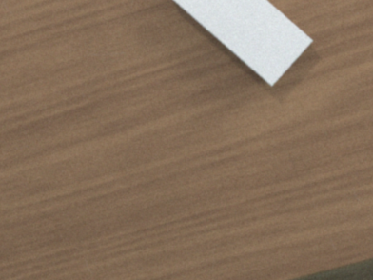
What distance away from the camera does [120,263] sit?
43.7cm

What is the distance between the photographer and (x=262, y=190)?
1.407ft

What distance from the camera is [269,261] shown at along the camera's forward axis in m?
0.434

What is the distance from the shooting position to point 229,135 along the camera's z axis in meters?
0.425

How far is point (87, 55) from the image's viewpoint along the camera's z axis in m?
0.421

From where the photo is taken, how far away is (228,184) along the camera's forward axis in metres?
0.429

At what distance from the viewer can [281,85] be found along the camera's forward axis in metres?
0.420

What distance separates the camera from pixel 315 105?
0.421 m
